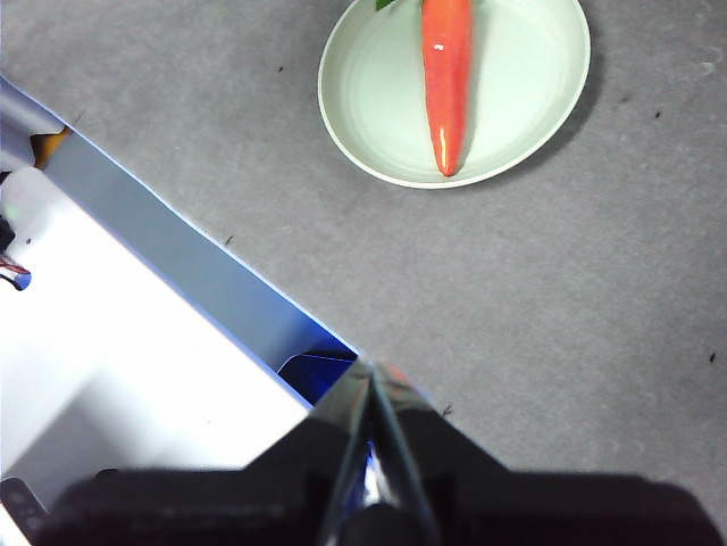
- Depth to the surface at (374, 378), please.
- around 11.6 cm
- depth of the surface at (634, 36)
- around 37.2 cm
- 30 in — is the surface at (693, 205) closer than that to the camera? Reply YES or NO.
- YES
